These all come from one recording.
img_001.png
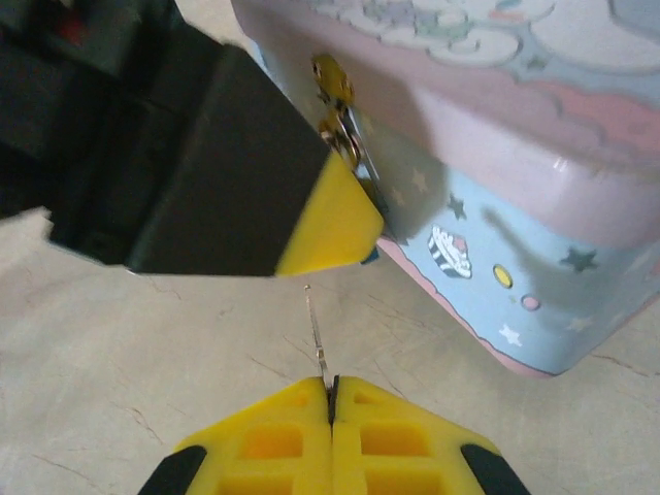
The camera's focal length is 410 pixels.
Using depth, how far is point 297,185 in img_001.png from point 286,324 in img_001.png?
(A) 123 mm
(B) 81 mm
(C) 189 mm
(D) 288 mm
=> A
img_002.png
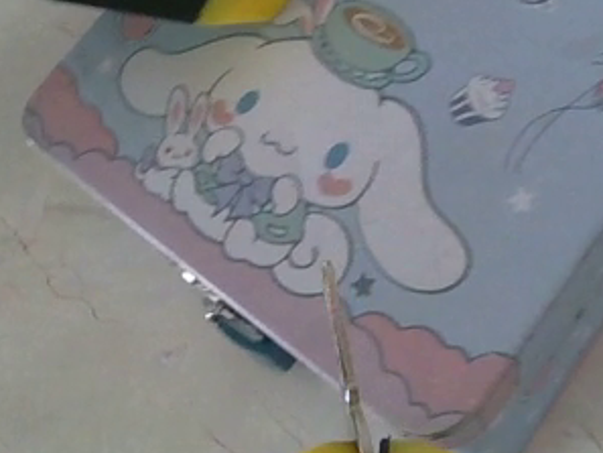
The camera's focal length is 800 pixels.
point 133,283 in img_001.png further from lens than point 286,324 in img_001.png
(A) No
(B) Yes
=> B
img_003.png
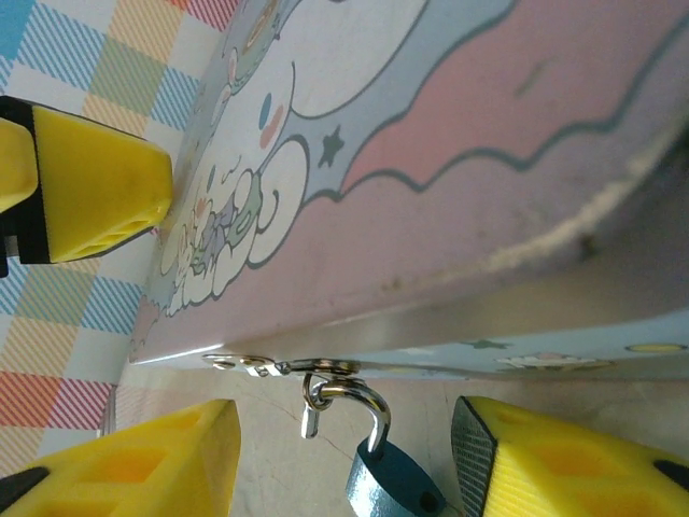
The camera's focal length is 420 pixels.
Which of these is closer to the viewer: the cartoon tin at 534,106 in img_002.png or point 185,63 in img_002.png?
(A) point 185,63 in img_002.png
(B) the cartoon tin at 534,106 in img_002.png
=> B
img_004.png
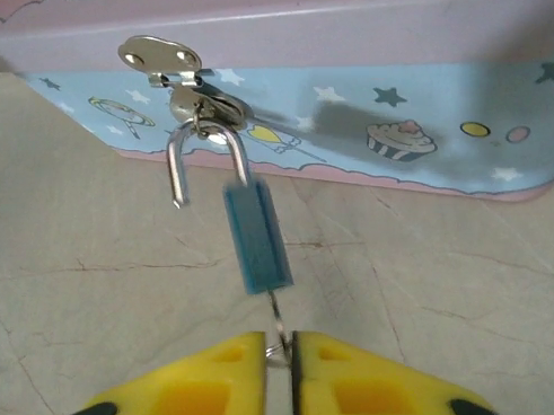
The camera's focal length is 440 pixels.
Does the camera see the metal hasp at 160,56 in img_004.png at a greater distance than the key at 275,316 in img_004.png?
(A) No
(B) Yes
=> A
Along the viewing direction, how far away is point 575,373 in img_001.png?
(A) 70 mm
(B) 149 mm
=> B
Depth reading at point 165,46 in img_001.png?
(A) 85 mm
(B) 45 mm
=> A
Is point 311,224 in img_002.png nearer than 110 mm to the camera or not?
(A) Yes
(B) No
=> B
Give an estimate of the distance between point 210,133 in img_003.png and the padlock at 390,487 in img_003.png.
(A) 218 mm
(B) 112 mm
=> B
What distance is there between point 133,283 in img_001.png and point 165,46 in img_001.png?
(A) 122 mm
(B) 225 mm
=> B
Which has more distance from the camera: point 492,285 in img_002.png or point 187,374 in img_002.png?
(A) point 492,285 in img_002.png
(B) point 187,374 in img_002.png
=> B
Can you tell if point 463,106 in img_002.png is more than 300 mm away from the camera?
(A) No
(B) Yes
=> A
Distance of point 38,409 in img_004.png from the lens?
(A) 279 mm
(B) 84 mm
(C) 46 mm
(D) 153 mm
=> D
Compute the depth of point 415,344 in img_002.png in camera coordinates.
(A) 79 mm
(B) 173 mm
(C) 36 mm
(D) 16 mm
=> B
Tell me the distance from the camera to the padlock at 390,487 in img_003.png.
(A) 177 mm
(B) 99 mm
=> B
